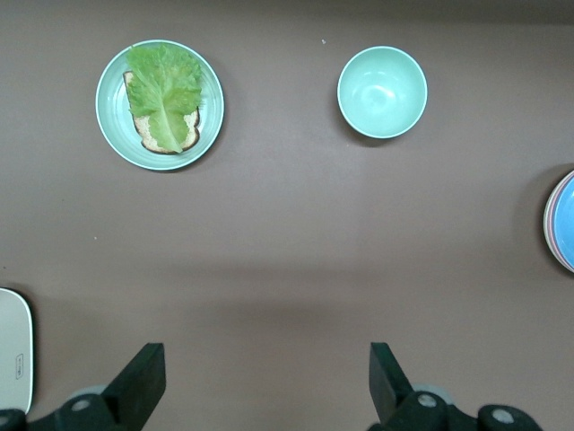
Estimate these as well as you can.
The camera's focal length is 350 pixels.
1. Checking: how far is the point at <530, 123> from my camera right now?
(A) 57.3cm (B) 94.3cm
(A) 57.3cm
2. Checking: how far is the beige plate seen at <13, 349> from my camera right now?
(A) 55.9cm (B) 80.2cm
(A) 55.9cm
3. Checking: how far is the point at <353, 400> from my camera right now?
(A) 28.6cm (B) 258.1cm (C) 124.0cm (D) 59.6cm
(D) 59.6cm
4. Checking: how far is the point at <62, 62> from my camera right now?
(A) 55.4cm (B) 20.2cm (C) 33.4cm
(A) 55.4cm
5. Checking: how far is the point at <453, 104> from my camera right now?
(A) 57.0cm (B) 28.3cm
(A) 57.0cm
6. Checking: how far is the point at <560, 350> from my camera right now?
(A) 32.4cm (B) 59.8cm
(B) 59.8cm
